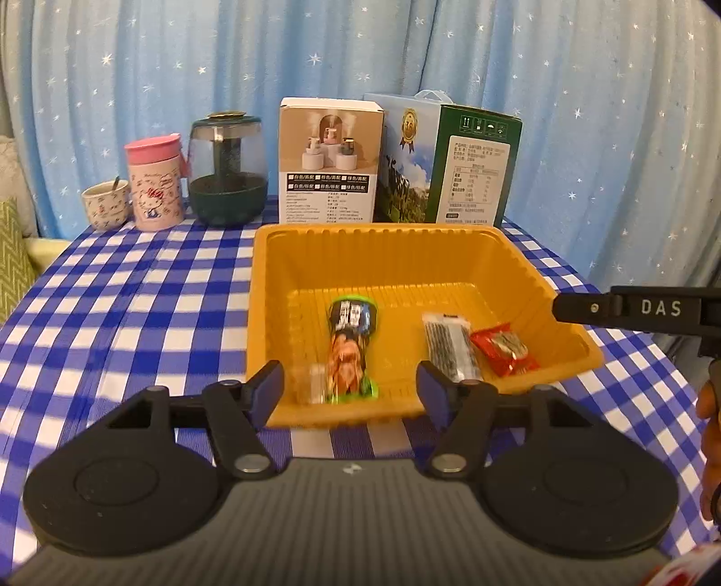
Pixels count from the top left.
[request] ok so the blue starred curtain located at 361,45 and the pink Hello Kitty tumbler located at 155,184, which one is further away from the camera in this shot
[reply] The blue starred curtain is deeper.
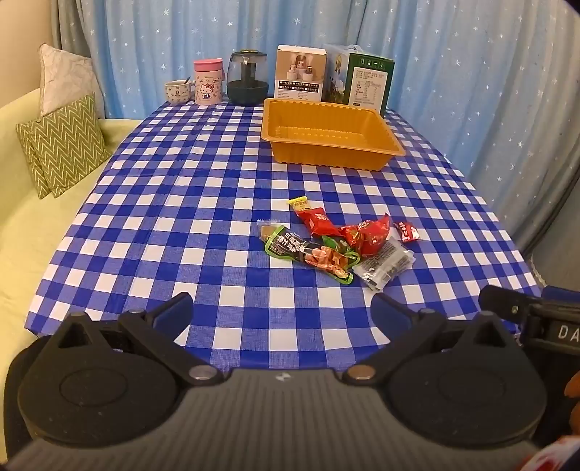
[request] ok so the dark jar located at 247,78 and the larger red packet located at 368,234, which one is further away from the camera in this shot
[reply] The dark jar is deeper.
